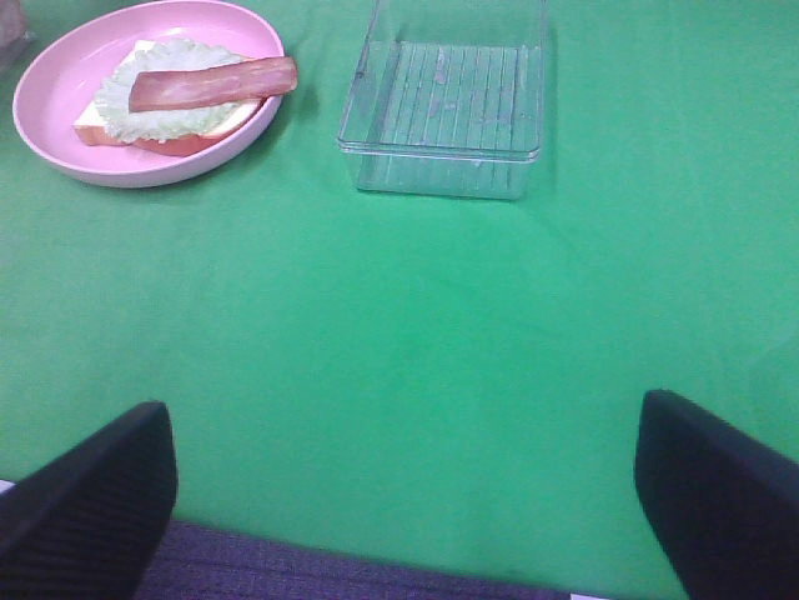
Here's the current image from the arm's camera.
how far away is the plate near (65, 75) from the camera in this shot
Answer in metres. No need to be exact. Around 0.51 m
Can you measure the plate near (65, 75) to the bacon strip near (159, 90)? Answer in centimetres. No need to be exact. Around 13 cm
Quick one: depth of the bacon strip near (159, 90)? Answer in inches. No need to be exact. Around 17 in
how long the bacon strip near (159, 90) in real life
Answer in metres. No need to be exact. Around 0.12 m
